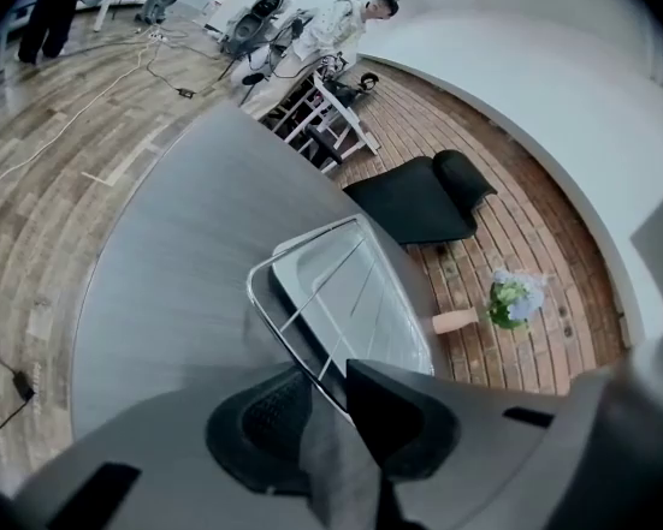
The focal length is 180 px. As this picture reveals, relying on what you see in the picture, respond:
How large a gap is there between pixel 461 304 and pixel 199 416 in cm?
77.7

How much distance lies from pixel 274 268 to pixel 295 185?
13.2 cm

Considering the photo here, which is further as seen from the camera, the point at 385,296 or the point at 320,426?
the point at 385,296

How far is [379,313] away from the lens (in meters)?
0.248

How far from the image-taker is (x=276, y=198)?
0.559 ft

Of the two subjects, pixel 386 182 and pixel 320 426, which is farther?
pixel 386 182

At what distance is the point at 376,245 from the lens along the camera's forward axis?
296 millimetres

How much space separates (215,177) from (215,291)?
0.304ft

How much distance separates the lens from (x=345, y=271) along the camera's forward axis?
0.721 feet

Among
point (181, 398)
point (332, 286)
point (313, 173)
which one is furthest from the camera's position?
point (313, 173)

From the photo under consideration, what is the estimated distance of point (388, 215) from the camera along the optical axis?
727 millimetres

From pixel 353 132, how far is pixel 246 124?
1220 millimetres

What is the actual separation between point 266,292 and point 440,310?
718 millimetres

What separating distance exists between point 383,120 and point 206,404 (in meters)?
1.749

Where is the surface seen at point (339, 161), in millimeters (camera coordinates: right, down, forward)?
(41, -494, 802)

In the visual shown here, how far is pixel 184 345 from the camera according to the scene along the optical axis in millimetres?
73

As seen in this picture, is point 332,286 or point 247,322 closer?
point 247,322

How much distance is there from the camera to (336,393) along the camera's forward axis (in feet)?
0.447

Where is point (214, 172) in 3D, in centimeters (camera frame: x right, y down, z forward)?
(-9.4, -7.6, 12.3)

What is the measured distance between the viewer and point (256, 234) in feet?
0.451

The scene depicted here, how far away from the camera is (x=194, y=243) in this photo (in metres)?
0.096

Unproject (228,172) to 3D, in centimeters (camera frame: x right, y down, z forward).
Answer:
(-8.8, -8.0, 13.4)

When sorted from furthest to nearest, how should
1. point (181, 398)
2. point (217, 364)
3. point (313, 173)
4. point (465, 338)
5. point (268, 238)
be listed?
point (465, 338)
point (313, 173)
point (268, 238)
point (217, 364)
point (181, 398)
